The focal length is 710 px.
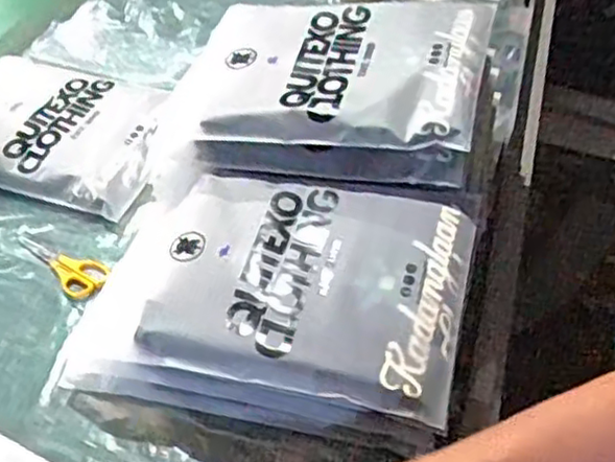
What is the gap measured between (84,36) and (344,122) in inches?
22.36

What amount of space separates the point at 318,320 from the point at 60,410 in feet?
0.894

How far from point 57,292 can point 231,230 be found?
219 mm

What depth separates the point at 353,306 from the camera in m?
0.626

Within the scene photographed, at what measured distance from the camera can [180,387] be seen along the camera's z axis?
65.2 cm

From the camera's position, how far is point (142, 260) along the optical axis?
70.6 centimetres

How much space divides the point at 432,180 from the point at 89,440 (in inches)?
16.11

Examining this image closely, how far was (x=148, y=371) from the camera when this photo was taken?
0.649 meters

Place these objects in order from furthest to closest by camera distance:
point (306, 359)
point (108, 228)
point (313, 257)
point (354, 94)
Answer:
1. point (108, 228)
2. point (354, 94)
3. point (313, 257)
4. point (306, 359)

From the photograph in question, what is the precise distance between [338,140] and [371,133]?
32mm

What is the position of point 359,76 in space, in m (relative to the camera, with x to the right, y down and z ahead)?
(0.053, -0.159, 0.756)

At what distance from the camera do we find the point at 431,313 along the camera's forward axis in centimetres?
62.2

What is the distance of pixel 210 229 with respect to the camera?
0.696 m

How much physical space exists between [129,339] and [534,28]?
79.6 centimetres

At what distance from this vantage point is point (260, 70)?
0.788 meters

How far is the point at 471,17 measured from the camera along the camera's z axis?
79.4 cm

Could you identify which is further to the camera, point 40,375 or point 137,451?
point 40,375

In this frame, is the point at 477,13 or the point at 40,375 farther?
the point at 477,13

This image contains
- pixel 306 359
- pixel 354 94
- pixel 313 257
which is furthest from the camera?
pixel 354 94

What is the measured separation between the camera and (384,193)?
0.709 metres

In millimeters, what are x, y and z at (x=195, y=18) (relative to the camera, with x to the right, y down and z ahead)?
(-174, -327, 1120)

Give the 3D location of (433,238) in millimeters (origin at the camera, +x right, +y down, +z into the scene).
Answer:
(117, 8, 674)

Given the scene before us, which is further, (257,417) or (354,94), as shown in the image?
(354,94)
